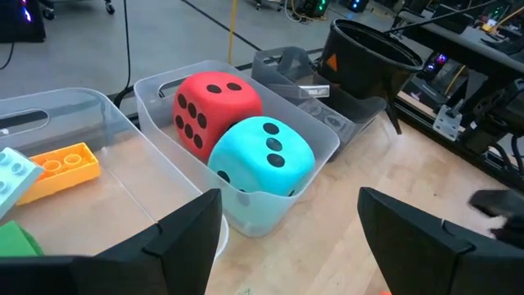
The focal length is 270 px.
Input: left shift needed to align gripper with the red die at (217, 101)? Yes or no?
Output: Yes.
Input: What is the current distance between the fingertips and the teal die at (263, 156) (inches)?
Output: 5.0
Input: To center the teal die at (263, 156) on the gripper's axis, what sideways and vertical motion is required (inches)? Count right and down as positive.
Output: [-0.5, 1.2]
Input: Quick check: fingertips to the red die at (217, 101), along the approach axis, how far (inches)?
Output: 7.0
